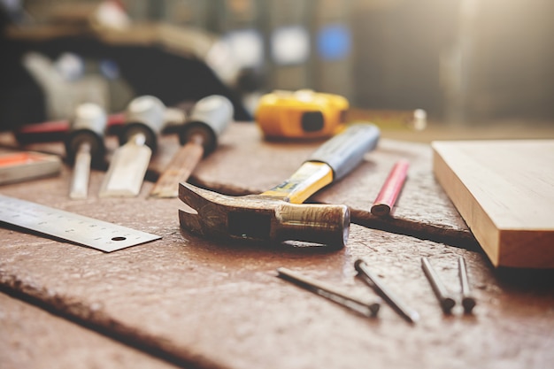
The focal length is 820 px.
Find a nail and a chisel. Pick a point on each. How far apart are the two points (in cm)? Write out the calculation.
Nail: at (330, 293), depth ≈ 53.3 cm
Chisel: at (195, 142), depth ≈ 91.1 cm
Offset across the image ≈ 17.1 cm
Depth offset = 91.1 − 53.3 = 37.8 cm
Straight-line distance = √(offset across the image² + depth offset²) = √(17.1² + 37.8²) = 41.5 cm
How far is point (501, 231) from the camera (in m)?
0.538
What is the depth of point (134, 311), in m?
0.519
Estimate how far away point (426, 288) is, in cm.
54.4
